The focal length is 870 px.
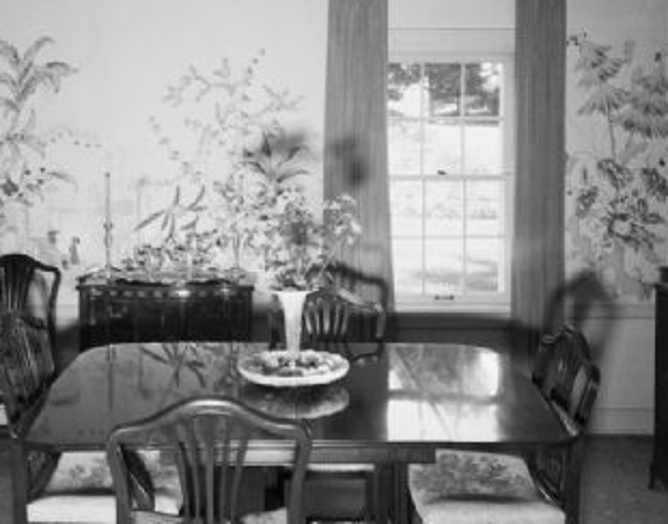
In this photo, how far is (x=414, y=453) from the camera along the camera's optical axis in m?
2.77

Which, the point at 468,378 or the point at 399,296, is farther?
the point at 399,296

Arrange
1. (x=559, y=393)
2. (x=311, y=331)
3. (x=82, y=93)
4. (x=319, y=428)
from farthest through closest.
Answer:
1. (x=82, y=93)
2. (x=311, y=331)
3. (x=559, y=393)
4. (x=319, y=428)

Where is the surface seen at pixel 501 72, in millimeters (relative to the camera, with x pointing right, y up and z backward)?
(1059, 1212, -5556)

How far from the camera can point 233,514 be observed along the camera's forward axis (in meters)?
2.51

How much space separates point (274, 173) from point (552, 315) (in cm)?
191

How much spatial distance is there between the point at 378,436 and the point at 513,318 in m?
2.89

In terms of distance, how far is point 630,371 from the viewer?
5678mm

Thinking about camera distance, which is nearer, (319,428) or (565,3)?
(319,428)

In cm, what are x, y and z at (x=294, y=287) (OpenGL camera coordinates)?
(-16, -10, -342)

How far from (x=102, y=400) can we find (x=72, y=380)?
0.30 meters

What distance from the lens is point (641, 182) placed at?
18.3 ft

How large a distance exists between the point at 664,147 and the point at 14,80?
13.3 feet

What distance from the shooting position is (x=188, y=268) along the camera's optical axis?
5311mm

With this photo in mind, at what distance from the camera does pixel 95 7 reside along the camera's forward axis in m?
5.17

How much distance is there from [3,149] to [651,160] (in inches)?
159

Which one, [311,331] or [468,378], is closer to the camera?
[468,378]

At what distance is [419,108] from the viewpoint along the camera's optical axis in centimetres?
554

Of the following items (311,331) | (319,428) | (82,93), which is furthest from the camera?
(82,93)

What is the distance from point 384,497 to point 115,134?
9.85ft

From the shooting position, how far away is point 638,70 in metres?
5.51

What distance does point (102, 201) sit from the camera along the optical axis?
5.31 meters

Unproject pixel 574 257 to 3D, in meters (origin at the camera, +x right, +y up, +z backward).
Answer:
(1.50, 0.04, -5.61)
